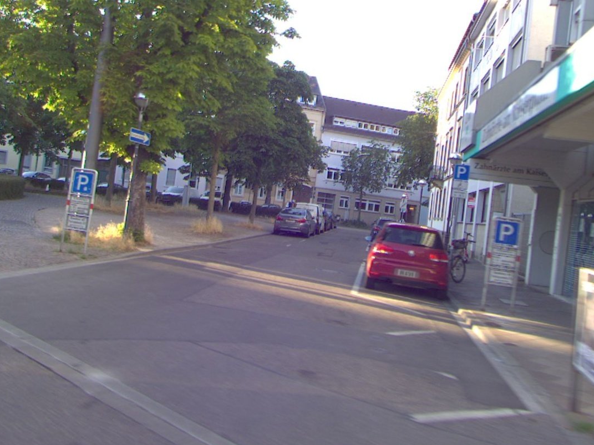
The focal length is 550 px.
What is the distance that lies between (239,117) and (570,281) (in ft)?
41.8

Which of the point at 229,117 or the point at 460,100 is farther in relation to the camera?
the point at 460,100

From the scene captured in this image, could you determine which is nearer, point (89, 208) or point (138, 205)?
point (89, 208)

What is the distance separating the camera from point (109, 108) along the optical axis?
507 inches

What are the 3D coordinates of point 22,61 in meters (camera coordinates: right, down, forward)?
(-7.67, -4.34, 15.03)

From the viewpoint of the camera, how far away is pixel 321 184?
68950 millimetres

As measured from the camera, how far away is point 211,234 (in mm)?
21609

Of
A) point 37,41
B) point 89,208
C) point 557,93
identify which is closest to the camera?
point 557,93

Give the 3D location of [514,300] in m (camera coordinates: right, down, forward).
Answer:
(4.95, 1.69, 12.61)

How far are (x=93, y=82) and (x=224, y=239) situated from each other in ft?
29.7

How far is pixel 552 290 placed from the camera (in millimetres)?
14203

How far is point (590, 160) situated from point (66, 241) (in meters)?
12.9

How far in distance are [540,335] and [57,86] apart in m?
12.3

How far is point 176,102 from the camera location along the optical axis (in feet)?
50.0

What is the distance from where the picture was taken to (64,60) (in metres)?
13.2

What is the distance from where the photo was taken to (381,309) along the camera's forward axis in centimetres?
946

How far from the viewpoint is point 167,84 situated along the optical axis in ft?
43.2

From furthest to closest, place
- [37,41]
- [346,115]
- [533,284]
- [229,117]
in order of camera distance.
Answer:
1. [346,115]
2. [229,117]
3. [533,284]
4. [37,41]

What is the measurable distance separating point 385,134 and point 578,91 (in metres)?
65.2

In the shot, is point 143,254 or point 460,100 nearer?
point 143,254

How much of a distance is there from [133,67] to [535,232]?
39.9 feet

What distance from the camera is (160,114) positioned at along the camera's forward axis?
1321cm

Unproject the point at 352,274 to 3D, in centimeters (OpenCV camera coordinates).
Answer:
(150, 132, 1484)
